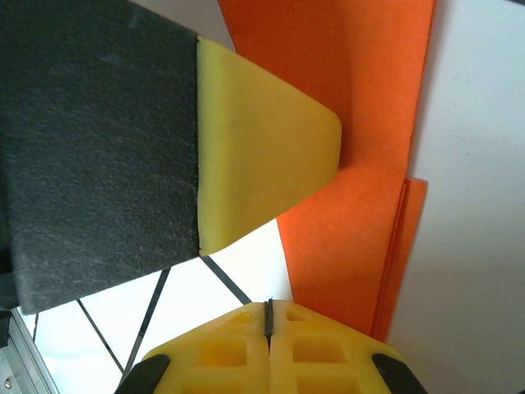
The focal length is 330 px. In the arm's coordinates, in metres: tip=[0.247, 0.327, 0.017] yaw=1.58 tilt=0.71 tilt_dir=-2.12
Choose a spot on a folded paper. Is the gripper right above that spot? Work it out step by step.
Folded paper: pixel (361, 205)
Going straight down, the gripper lands at: (284, 310)
Gap right in the image ≈ 0.023 m
Gap up in the image ≈ 0.034 m
Image right, in the arm's axes = (cos(yaw), sin(yaw)) = (cos(1.58), sin(1.58)) = (-0.009, 1.000)
Image up, in the arm's axes = (-sin(yaw), cos(yaw)) = (-1.000, -0.009)
Move = gap right × image right + gap up × image up = 0.023 × (-0.009, 1.000) + 0.034 × (-1.000, -0.009) = (-0.034, 0.023) m
Target = tip + move = (0.247, 0.327) + (-0.034, 0.023) = (0.213, 0.350) m
Distance to move = √((-0.034)² + 0.023²) = 0.041 m
Lined up (within 0.02 m)? 0.041 ≥ 0.02, so no
